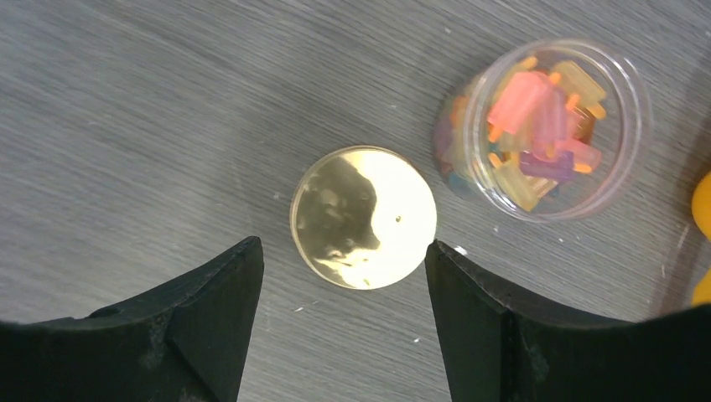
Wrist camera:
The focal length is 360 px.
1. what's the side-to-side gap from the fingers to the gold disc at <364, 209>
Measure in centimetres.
1.1 to the right
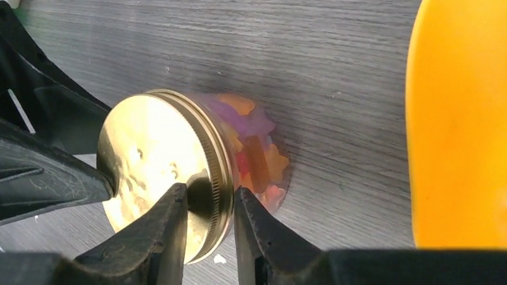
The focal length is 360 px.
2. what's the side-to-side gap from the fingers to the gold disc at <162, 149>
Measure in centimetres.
2.1 to the left
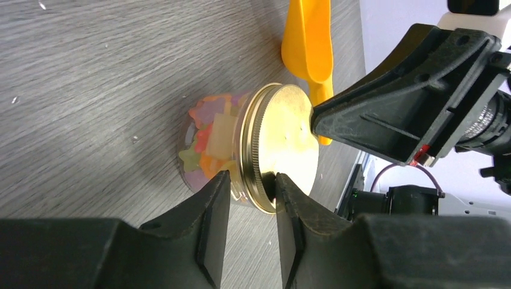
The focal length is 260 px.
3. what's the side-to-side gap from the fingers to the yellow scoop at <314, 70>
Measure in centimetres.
6.6 to the right
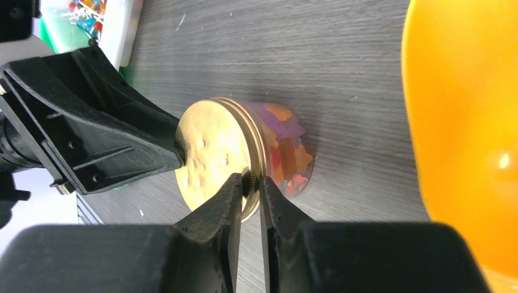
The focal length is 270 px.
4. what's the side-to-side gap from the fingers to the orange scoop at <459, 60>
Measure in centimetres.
8.0 to the right
